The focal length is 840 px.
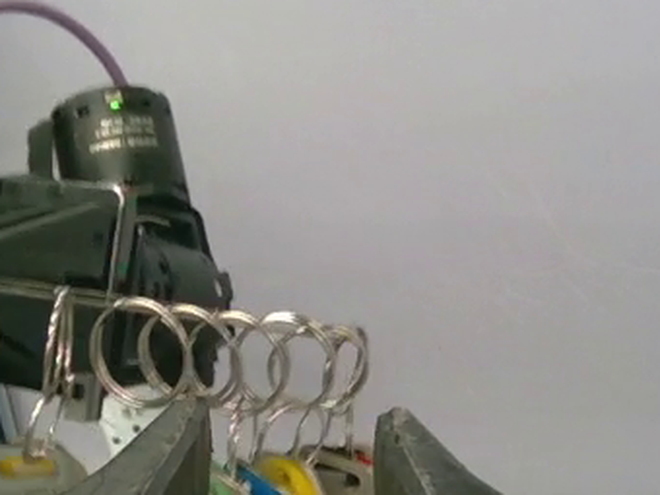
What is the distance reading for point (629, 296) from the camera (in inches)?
33.77

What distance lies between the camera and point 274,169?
0.810 metres

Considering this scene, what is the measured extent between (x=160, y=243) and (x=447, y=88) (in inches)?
18.73

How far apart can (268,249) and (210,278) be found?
46.6cm

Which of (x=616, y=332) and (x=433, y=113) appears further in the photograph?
(x=616, y=332)

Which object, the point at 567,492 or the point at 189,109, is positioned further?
the point at 567,492

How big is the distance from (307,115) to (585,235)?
0.968ft

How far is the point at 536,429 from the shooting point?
931 millimetres

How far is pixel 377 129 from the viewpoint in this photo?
0.792 metres

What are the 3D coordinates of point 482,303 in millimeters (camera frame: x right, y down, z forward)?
(156, 59, 866)

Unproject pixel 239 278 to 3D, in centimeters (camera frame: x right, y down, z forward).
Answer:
(-9.3, 3.3, 85.9)

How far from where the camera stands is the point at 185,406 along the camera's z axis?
0.441 feet

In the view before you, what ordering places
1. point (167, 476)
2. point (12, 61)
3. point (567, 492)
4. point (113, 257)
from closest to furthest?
point (167, 476) → point (113, 257) → point (12, 61) → point (567, 492)

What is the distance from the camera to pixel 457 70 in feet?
2.516

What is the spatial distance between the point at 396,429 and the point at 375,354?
78.0 centimetres

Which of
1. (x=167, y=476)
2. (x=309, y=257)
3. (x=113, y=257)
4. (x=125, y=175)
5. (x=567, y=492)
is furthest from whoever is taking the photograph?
(x=567, y=492)

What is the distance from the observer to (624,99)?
0.775 metres

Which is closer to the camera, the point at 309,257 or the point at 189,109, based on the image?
the point at 189,109

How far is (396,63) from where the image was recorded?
765 millimetres

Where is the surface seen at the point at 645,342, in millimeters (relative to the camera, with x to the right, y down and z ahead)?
(330, 101, 881)

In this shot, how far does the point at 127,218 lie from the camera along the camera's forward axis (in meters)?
0.269

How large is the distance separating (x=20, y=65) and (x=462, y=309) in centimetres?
48.9

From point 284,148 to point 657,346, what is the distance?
1.445 feet
